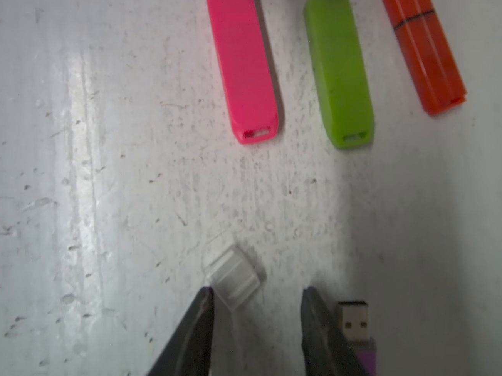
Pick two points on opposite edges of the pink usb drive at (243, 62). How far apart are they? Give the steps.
Physical size ≈ 1.8 cm
Opposite edges: (219, 68), (266, 58)
Size in pixels = √((266 − 219)² + (68 − 58)²) = 48 px
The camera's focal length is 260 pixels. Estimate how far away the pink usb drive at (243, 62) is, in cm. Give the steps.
Distance = focal length × physical size / size in pixels = 260 × 1.8 / 48 = 9.8 cm
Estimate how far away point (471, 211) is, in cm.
11.4
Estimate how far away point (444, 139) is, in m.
0.12
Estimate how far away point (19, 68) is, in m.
0.10
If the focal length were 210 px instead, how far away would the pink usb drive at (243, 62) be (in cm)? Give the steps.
Distance = focal length × physical size / size in pixels = 210 × 1.8 / 48 = 7.9 cm
